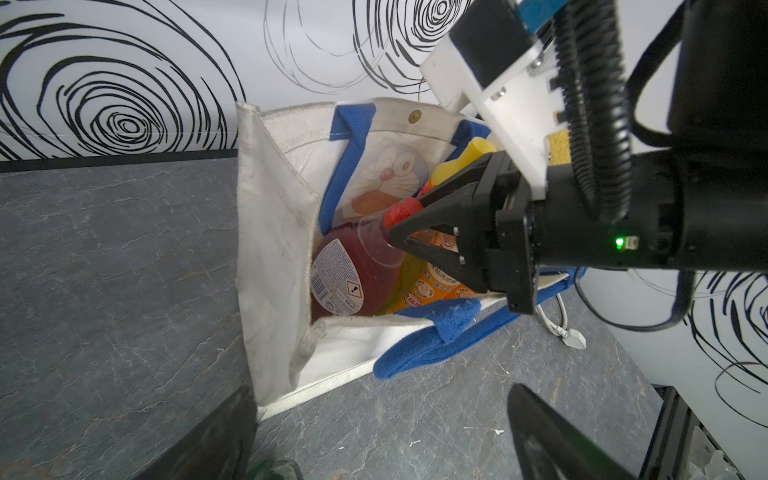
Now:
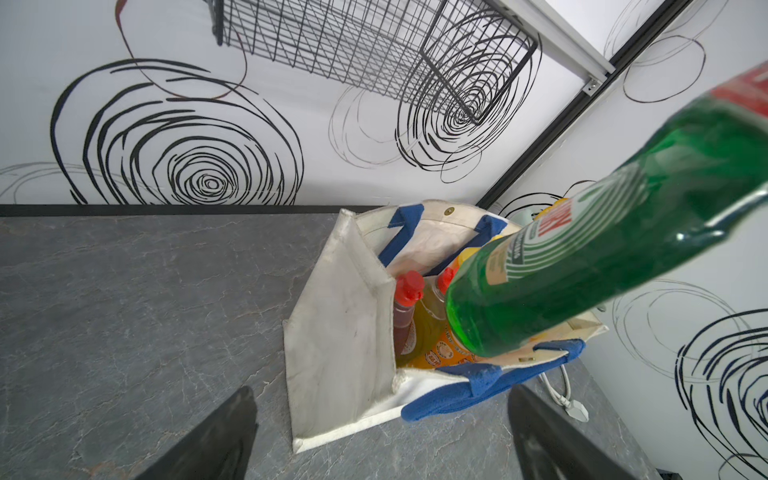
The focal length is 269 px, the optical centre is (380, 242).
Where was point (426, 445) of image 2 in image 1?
[413, 392]
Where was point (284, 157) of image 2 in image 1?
[215, 82]
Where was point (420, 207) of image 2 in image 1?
[370, 107]
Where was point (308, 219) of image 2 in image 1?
hidden
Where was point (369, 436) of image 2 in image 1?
[347, 391]
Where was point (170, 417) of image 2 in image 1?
[99, 401]
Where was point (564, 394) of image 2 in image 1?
[561, 324]
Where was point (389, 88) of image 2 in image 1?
out of view
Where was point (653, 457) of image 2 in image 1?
[649, 374]
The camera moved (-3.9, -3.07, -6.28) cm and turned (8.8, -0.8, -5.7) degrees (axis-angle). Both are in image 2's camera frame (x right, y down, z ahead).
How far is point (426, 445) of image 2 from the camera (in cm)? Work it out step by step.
Match in image 1: (413, 392)
Lens distortion: small, but non-square pixels can throw off triangulation
Estimated depth ≈ 38.2 cm
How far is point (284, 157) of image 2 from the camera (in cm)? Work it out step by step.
Match in image 1: (215, 82)
Lens distortion: small, but non-square pixels can throw off triangulation
Estimated depth ≈ 47.4 cm
